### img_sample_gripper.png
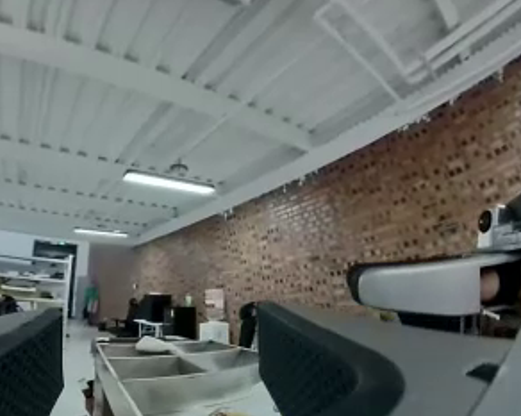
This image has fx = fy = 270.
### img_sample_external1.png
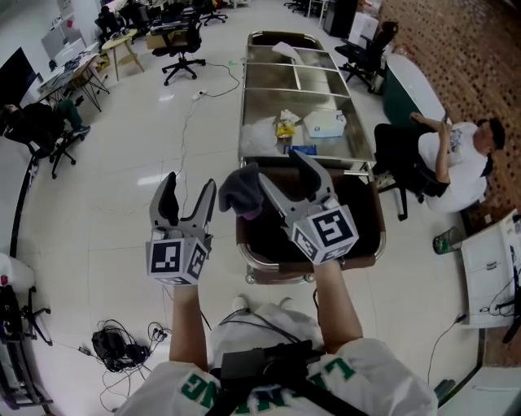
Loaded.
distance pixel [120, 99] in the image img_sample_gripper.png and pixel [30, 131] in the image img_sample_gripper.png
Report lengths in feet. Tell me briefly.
~3.9 ft
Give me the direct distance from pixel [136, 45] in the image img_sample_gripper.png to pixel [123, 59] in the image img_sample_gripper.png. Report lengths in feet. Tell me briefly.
Estimated: 0.5 ft.
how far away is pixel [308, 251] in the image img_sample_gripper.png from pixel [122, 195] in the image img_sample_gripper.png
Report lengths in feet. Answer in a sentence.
The distance is about 10.2 ft.
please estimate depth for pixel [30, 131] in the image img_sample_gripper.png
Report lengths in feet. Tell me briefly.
Looks like 6.8 ft.
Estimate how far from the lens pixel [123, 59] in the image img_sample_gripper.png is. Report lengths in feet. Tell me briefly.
Roughly 5.3 ft from the viewpoint.
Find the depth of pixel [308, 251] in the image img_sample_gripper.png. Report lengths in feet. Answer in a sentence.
I'd say 10.2 ft.
